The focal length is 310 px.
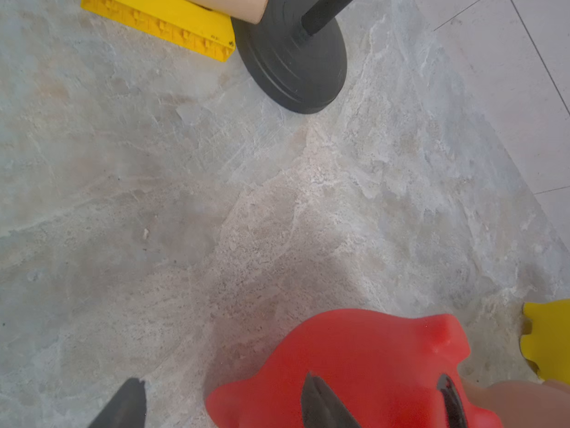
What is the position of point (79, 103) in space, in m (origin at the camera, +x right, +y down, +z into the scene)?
(-0.109, -0.055, 0.145)

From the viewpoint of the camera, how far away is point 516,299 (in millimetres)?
447

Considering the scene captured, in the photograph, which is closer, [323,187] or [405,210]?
[323,187]

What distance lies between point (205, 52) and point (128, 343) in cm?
17.5

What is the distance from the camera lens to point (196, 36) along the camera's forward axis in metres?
0.19

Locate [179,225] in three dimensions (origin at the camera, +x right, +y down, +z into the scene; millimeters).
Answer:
(-62, 6, 171)

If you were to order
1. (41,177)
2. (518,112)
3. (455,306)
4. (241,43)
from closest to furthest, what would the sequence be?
1. (41,177)
2. (241,43)
3. (455,306)
4. (518,112)

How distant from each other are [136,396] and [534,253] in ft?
1.92

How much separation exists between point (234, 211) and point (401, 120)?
237mm

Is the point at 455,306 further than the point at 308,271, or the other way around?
the point at 455,306

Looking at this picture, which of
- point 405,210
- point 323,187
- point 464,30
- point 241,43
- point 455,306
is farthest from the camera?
point 464,30

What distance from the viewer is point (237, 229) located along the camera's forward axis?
197 millimetres

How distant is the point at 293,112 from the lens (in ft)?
0.82

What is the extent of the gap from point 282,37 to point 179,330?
0.667 feet

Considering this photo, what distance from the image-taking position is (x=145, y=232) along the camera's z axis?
0.16 meters

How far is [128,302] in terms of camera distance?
14.6 cm

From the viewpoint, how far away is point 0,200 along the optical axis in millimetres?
117

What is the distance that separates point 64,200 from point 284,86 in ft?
0.55

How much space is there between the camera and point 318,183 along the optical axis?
0.836 ft

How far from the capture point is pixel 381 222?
29.8 centimetres

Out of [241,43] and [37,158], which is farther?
[241,43]

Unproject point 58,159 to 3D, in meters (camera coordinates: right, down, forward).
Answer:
(-0.112, -0.025, 0.135)

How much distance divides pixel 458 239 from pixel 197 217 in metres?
0.32
